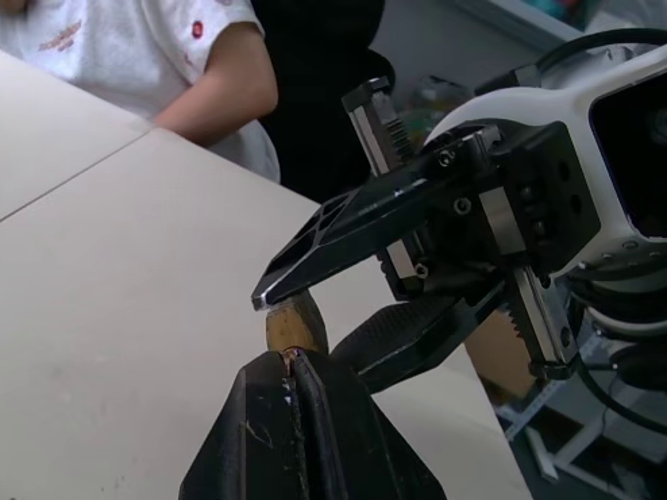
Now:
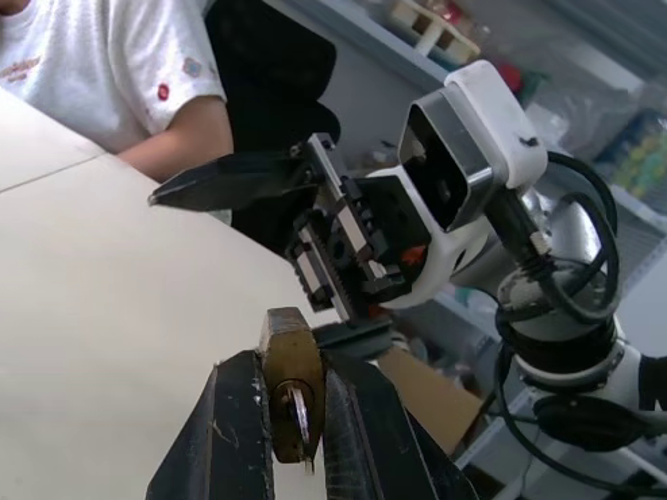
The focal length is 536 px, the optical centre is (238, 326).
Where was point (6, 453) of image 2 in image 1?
[117, 435]
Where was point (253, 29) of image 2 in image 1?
out of view
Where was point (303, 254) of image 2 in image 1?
moved
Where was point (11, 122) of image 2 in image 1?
[63, 107]
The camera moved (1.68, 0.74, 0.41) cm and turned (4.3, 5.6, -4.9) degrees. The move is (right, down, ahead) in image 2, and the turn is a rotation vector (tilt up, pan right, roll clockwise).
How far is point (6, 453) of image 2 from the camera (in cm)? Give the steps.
In image 1: (117, 435)
Lens distortion: small
With the camera's turn undone = (117, 435) rotated by (-4.3, -5.6, 4.9) degrees = (47, 468)
Parallax in x = 47 - 6 = 41 px
Pixels from centre = 47 - 238 = -191 px
Depth = (focal length * move right - pixels from centre * move ahead) / parallax = (536 * 1.68 - (-191) * 0.41) / 41 = (900.48 - (-78.31)) / 41 = 978.79 / 41 = 23.9 cm
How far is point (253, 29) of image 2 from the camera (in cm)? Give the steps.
In image 1: out of view, so can't triangulate
Estimated depth ≈ 89.9 cm
